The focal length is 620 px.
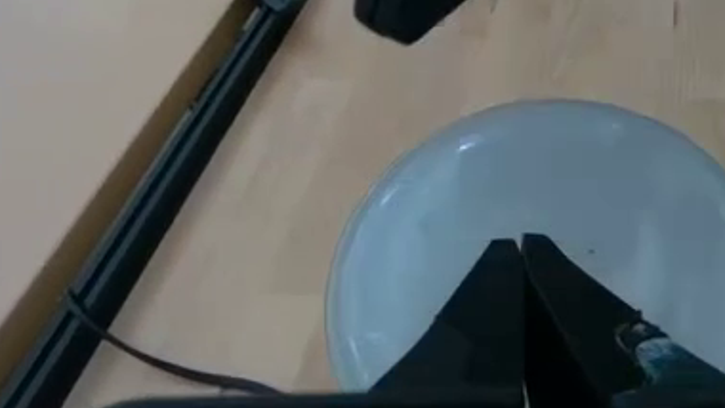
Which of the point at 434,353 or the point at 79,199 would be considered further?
the point at 79,199

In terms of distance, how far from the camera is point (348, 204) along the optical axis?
35.5cm

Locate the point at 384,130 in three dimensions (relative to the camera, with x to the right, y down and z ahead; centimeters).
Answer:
(1.4, -4.5, 37.7)

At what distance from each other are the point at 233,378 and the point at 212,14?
0.966ft

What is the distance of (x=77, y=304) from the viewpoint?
35.7cm

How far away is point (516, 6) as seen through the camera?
40.3 cm

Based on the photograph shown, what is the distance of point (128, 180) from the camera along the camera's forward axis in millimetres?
419

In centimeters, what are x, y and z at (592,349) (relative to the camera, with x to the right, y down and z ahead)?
(2.5, 1.6, 6.6)

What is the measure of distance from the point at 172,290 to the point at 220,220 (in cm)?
4.7

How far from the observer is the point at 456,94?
375mm

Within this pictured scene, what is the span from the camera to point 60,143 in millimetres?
458

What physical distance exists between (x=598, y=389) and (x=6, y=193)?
463 mm

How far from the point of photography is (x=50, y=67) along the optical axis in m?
0.522

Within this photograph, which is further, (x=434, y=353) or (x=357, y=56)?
(x=357, y=56)

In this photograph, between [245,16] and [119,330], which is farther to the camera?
[245,16]

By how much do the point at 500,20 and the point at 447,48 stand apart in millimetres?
42

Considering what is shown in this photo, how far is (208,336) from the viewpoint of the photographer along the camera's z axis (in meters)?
0.336
